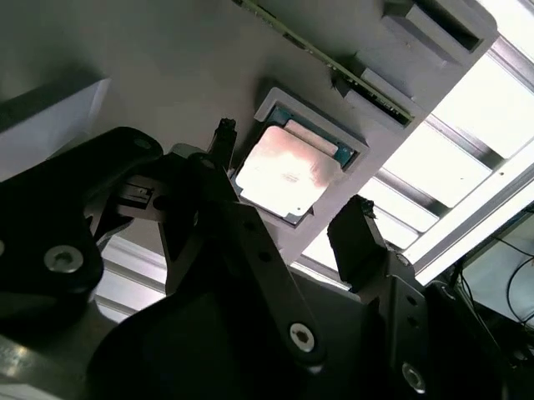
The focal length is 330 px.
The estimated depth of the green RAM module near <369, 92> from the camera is 13.5 cm.
